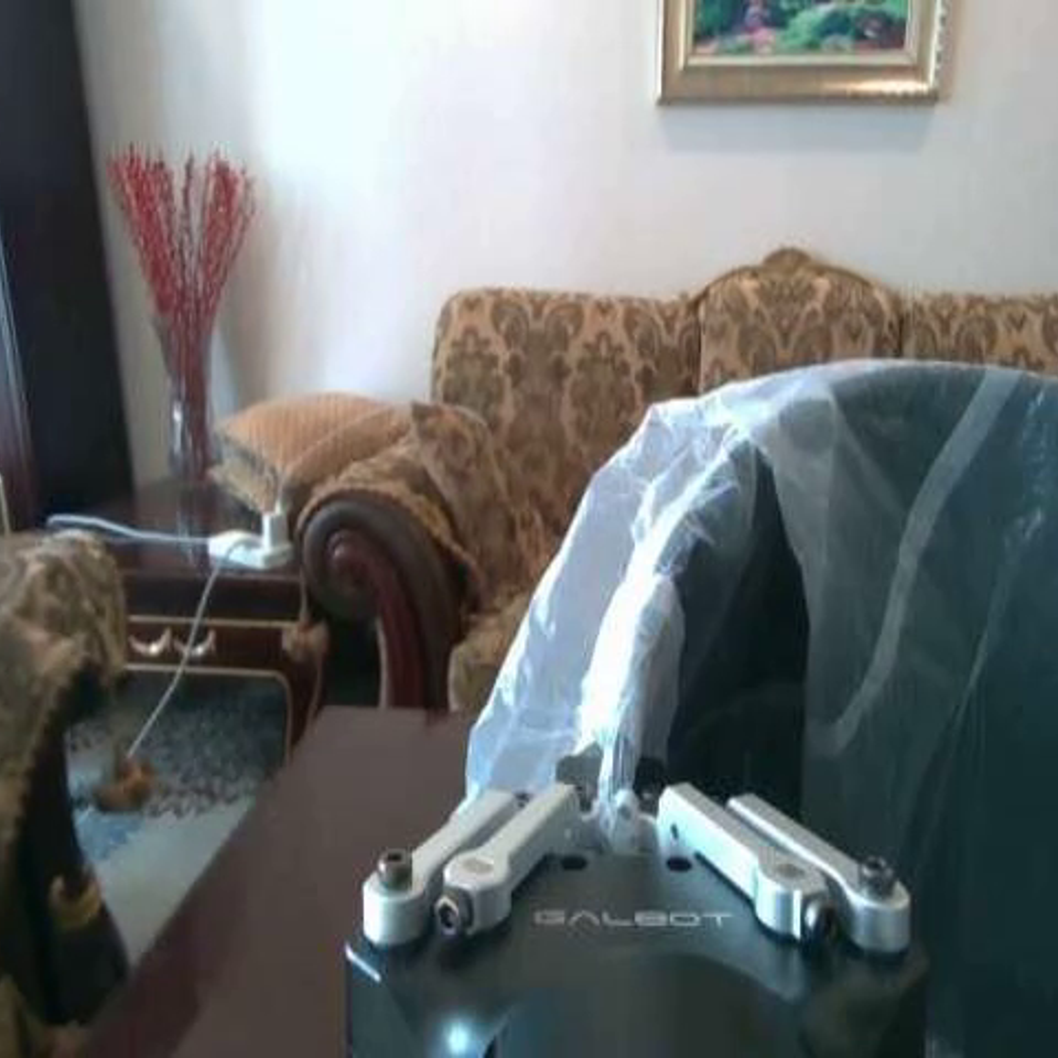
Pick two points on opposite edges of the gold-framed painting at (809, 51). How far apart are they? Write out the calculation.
Real size ≈ 79.7 cm
Opposite edges: (662, 51), (942, 51)
Apparent size = 942 − 662 = 280 px
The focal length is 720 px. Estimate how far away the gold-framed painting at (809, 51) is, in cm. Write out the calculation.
Distance = focal length × real size / apparent size = 720 × 79.7 / 280 = 204.9 cm
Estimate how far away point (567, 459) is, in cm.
197.9
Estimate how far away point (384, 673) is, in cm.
153.0
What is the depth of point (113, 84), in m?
2.276
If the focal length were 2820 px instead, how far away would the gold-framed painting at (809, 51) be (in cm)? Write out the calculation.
Distance = focal length × real size / apparent size = 2820 × 79.7 / 280 = 802.7 cm
